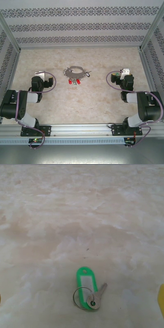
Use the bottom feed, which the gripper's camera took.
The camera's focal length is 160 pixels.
The gap between the jaw tips and the green-tagged key at pixel (86, 282) is about 9.2 cm.
